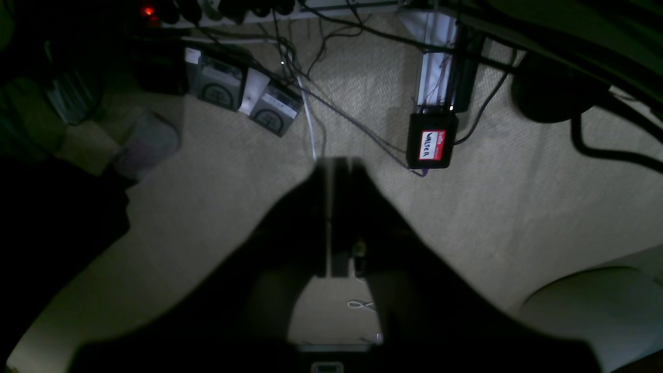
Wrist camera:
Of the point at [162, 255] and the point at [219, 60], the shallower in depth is the point at [219, 60].
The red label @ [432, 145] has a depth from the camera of 25.4 inches.
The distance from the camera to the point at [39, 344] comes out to 51.0 inches.
